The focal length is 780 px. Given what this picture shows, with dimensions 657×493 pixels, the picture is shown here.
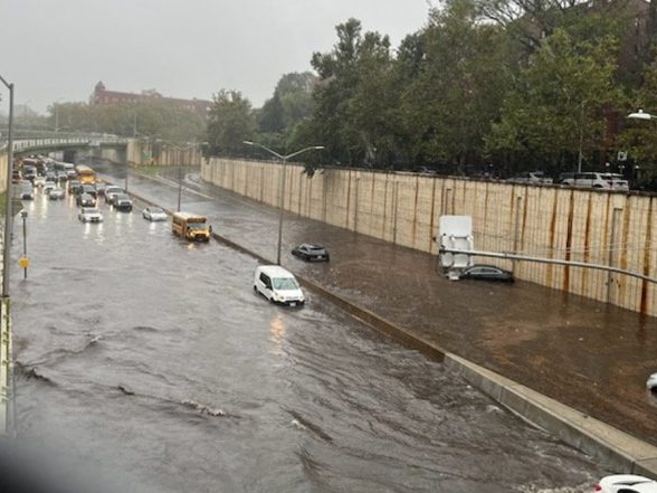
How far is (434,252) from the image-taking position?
5428 cm

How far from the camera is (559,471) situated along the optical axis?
17.5 metres

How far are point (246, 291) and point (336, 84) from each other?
122ft

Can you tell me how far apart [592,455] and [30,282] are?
2793 cm

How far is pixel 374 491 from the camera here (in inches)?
625

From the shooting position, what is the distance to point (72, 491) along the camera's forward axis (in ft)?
28.9

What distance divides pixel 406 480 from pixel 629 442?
5.65m

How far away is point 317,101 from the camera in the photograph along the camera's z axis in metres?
73.4

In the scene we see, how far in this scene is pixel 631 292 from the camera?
35.4 metres

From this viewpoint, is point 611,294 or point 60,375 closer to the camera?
point 60,375

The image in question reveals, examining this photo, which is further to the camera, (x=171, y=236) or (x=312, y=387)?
(x=171, y=236)

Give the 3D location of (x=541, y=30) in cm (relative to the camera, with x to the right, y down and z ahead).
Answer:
(1839, -1863, 6773)

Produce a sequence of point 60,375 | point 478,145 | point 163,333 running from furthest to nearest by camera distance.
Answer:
point 478,145, point 163,333, point 60,375

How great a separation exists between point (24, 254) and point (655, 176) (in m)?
34.2

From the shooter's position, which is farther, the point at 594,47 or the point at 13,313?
the point at 594,47

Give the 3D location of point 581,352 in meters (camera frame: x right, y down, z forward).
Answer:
(8.89, 3.73, 27.52)

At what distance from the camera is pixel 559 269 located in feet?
134

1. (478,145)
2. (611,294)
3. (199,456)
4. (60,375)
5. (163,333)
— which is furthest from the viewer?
(478,145)

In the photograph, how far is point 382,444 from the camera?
18698mm

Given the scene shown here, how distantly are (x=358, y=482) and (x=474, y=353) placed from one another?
36.9ft

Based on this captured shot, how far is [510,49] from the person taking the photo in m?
66.6

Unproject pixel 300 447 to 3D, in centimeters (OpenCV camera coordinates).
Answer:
(-66, 463, 1807)

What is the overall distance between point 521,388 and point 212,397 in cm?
869
